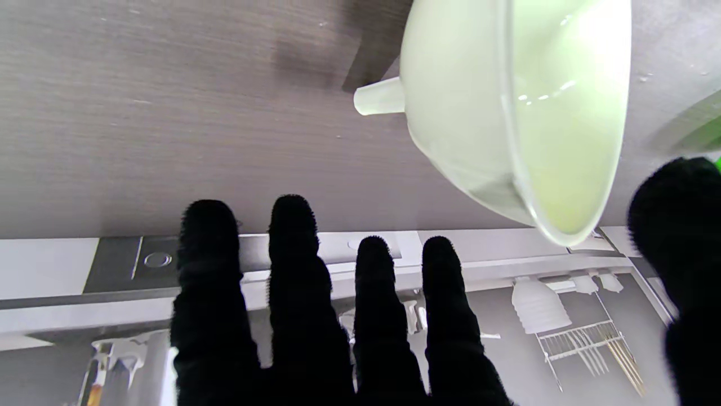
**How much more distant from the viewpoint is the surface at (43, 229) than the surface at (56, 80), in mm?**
157 millimetres

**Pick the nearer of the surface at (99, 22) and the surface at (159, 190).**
the surface at (99, 22)

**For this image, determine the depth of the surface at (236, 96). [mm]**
166 millimetres

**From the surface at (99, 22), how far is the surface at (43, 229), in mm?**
295 millimetres

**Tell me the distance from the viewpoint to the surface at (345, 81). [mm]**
167 millimetres

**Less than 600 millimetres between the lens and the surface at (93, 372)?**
yes

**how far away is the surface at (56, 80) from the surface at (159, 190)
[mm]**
126 millimetres

